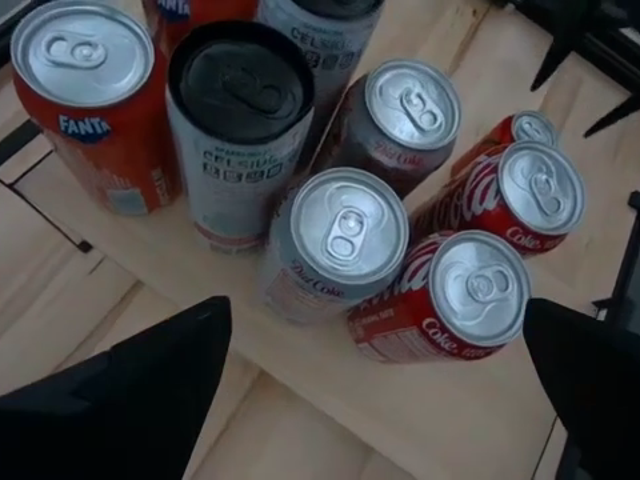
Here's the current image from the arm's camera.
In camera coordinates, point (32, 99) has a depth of eighteen centimetres.
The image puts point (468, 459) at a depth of twenty-nine centimetres.
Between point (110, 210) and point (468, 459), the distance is twenty-nine centimetres.
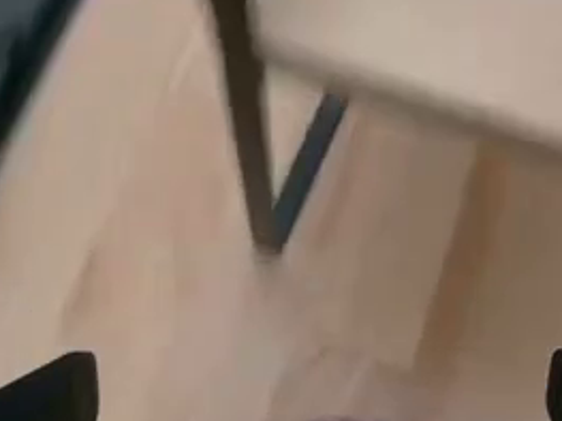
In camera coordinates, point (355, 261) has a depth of twenty-eight centimetres.
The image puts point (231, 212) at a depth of twenty-nine centimetres.
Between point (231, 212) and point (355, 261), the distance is six centimetres.
